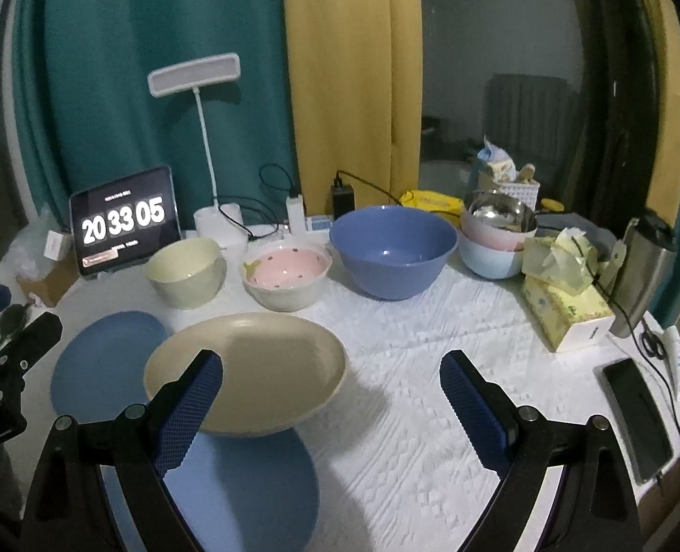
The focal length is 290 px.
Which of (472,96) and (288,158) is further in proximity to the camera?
(472,96)

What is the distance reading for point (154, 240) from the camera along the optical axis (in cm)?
47.1

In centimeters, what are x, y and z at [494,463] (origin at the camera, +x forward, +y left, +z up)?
(6.2, -4.5, -5.4)

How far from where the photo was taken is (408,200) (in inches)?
19.84

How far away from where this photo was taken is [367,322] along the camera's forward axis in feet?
1.147

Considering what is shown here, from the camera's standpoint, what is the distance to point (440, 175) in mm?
761

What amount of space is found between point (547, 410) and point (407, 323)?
0.198m

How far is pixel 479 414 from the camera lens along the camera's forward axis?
0.075m

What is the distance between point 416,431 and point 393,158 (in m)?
0.444

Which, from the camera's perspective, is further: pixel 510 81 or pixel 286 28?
pixel 510 81

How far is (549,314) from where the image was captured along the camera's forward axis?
28.1 centimetres

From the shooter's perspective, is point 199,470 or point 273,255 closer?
point 199,470

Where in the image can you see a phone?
(637, 426)

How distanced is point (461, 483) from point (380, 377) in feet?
0.450

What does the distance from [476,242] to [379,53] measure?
1.079 feet

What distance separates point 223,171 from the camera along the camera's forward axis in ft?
1.612

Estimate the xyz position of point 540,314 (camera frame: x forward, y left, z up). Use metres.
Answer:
(0.303, -0.256, -0.050)

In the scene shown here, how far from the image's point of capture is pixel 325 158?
48.6 cm
